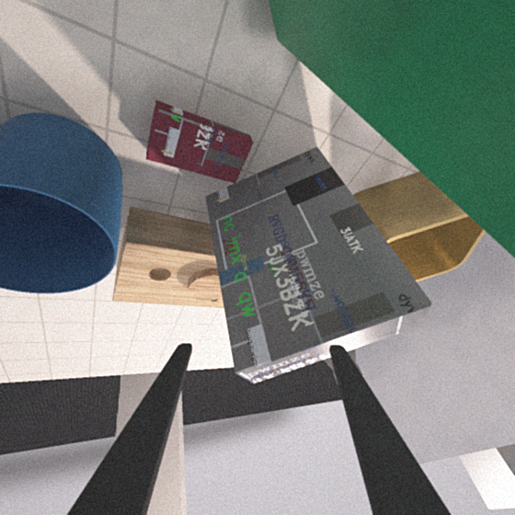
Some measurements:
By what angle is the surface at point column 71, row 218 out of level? 85 deg.
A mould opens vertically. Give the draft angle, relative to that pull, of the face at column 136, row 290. 90 deg.
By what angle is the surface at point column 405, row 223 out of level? 90 deg.
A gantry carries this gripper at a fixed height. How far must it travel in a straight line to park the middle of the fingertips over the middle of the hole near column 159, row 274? 0.092 m.
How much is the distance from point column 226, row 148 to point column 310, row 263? 0.100 m.
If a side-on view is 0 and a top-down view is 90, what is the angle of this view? 39 deg.
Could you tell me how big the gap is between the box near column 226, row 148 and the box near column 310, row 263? 0.008 m.
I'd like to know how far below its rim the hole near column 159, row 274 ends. 0.012 m.
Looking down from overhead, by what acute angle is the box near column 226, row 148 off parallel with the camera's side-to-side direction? 26 deg.
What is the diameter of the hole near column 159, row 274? 0.018 m.
